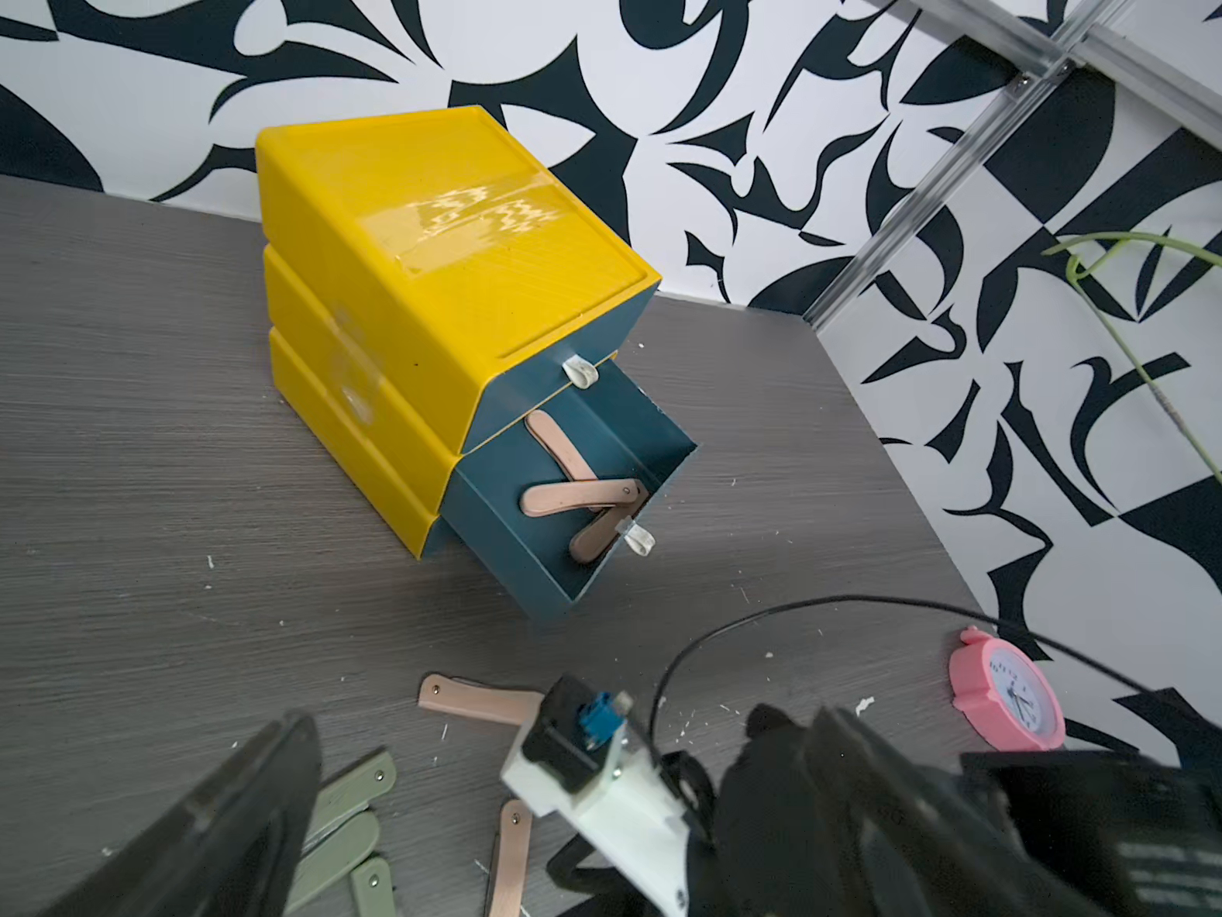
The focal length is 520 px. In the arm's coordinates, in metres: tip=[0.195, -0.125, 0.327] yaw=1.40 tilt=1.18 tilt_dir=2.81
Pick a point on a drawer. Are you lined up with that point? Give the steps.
Drawer: at (621, 431)
Going straight down, the gripper lands at: (376, 849)
Gap right in the image: about 0.144 m
Gap up in the image: about 0.283 m
Image right, in the arm's axes = (cos(yaw), sin(yaw)) = (cos(1.40), sin(1.40)) = (0.170, 0.985)
Image up, in the arm's axes = (-sin(yaw), cos(yaw)) = (-0.985, 0.170)
Move = gap right * image right + gap up * image up = 0.144 * (0.170, 0.985) + 0.283 * (-0.985, 0.170) = (-0.254, 0.190) m
New position = tip + move = (0.195, -0.125) + (-0.254, 0.190) = (-0.059, 0.065) m
Length of the move = sqrt((-0.254)^2 + 0.190^2) = 0.317 m
Lined up (within 0.02 m)? 0.317 >= 0.02, so no
